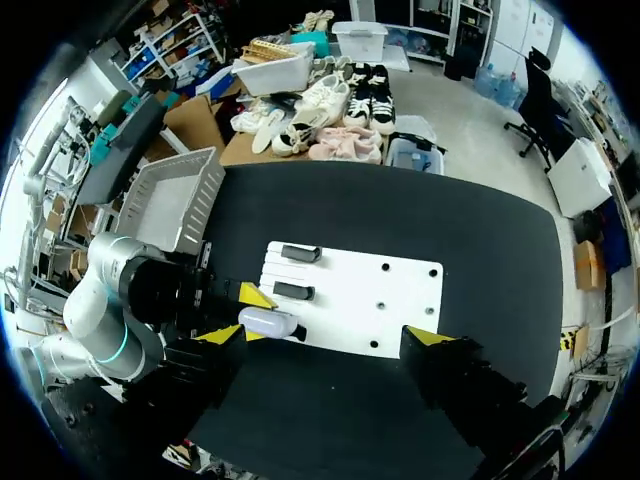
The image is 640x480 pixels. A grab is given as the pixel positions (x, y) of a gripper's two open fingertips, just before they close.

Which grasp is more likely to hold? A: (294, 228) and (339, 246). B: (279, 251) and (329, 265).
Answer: B

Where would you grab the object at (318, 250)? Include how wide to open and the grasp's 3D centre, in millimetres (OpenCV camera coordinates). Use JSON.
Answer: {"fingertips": [[302, 268], [306, 244]], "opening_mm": 41, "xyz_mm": [-33, 8, 339]}

